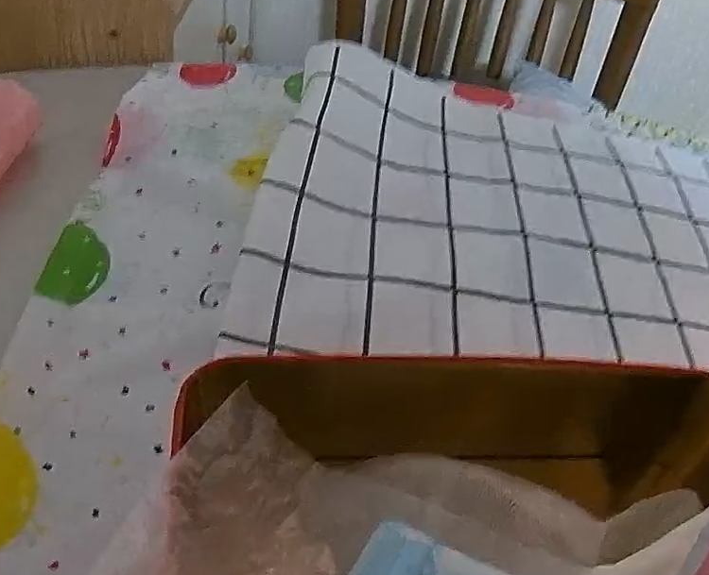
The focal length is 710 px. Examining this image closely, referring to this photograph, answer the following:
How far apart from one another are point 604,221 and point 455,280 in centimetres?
11.2

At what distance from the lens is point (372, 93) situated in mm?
416

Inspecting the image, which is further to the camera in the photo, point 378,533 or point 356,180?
point 356,180

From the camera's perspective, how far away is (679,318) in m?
0.33

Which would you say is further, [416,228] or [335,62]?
[335,62]

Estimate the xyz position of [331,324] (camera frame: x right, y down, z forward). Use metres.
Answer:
(-0.010, 0.015, 0.300)

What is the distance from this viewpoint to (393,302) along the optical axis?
0.31 m

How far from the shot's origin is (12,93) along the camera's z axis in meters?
0.37

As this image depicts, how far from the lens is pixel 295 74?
47.2 centimetres

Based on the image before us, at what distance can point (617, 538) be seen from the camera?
0.620 feet

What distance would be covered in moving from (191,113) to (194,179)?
7.4 cm

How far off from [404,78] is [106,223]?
8.24 inches

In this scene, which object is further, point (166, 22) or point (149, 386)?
point (166, 22)

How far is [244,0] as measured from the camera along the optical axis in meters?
0.92

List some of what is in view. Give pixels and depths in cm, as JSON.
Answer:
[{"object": "red tin", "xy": [457, 366], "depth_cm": 20.9}]

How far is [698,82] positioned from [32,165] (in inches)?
44.78

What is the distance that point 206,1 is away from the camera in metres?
0.63

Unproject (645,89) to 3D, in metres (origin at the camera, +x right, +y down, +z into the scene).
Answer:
(0.500, -0.371, 1.153)
